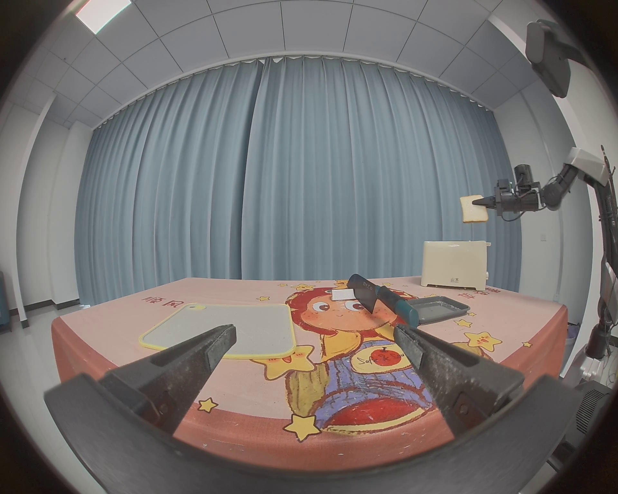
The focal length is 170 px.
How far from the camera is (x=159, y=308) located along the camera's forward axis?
0.30m

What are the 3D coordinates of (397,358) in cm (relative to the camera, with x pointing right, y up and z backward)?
(11.7, -14.9, -18.1)

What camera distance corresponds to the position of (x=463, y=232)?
1196 mm

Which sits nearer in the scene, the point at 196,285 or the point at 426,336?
the point at 426,336

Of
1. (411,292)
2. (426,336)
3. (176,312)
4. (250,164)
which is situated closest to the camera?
(426,336)

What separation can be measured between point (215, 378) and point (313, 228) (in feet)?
3.51

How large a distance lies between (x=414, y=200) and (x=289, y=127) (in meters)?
1.16

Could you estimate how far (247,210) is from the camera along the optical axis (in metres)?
1.13

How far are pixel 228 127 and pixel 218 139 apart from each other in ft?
0.47

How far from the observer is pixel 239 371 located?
163mm

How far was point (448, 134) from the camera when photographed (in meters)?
1.18

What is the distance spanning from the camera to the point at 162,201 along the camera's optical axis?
114.3 cm

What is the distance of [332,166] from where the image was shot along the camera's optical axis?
3.837 feet

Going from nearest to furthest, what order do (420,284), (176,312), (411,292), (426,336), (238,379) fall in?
(426,336), (238,379), (176,312), (411,292), (420,284)

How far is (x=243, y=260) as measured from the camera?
111.0 cm

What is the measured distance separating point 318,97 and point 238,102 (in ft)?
2.31

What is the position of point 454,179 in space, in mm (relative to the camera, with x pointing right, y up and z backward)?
(1346, 607, -1187)

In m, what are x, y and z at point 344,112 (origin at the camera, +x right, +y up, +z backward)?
(0.307, 1.140, -1.186)

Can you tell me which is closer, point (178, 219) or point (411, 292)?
point (411, 292)

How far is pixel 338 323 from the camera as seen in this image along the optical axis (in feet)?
0.99

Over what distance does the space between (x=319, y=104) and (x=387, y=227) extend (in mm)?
1174

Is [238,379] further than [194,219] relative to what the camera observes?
No

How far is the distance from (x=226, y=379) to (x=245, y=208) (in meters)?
1.11
